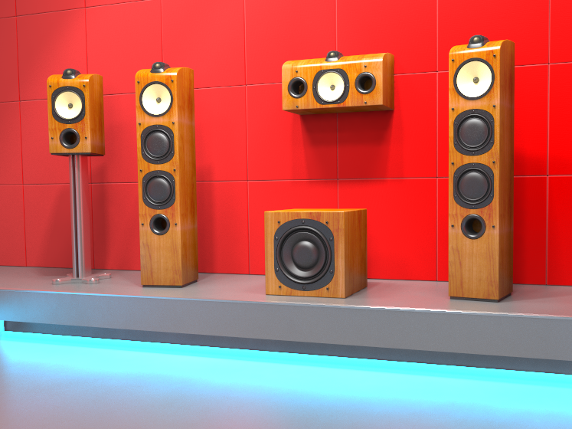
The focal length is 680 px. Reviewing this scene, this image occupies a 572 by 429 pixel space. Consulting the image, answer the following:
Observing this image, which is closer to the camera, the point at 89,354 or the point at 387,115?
the point at 89,354

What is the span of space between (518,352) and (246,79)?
78.5 inches

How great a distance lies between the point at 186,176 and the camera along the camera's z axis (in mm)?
3246

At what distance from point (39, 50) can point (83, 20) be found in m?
0.36

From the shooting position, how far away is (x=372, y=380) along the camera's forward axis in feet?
8.09

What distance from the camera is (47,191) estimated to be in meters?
4.11

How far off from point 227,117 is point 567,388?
2.16 metres

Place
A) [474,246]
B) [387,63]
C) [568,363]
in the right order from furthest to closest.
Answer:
[387,63] → [474,246] → [568,363]

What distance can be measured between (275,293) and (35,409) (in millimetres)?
1072

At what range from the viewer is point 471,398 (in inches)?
87.6

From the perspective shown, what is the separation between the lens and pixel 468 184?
2.66 m

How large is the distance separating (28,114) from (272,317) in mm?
2287

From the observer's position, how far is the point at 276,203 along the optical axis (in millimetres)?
3556

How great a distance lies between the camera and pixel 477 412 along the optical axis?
209 cm

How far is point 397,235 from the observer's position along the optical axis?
3316mm

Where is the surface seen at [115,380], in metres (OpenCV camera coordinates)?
(-0.64, 0.62, 2.54)

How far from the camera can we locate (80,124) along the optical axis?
3.35 m

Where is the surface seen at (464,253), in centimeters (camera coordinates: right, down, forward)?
(71, 15, 269)

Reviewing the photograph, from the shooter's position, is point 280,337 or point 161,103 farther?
point 161,103

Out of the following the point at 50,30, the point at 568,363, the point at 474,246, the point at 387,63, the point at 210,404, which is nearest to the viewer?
the point at 210,404

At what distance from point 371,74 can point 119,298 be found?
1.51m

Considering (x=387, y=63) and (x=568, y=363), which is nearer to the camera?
(x=568, y=363)

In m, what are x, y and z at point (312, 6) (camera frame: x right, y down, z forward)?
(0.13, -1.04, 3.44)
